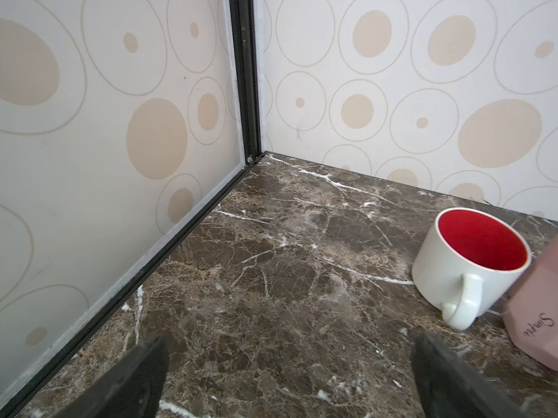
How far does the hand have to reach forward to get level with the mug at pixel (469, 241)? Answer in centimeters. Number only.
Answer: 18.0
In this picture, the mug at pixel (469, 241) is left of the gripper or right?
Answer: right
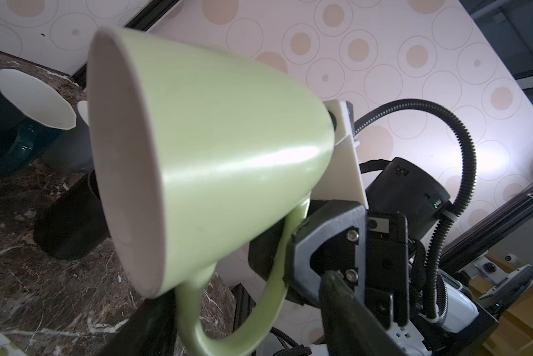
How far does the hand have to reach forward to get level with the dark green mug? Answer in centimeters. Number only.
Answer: 16.8
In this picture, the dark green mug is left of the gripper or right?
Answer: left
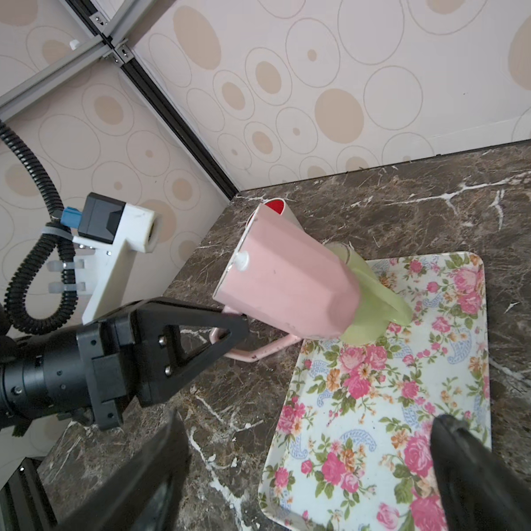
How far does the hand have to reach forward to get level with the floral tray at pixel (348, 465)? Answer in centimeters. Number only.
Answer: 11.7
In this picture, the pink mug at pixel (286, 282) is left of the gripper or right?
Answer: left
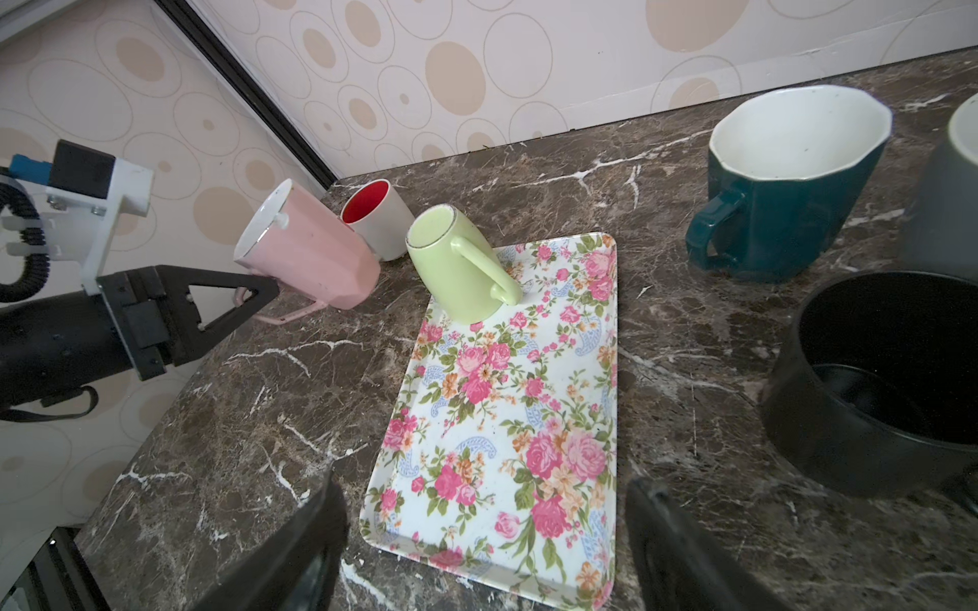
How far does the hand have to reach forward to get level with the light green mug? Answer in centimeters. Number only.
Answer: 24.5
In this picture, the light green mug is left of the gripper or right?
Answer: left
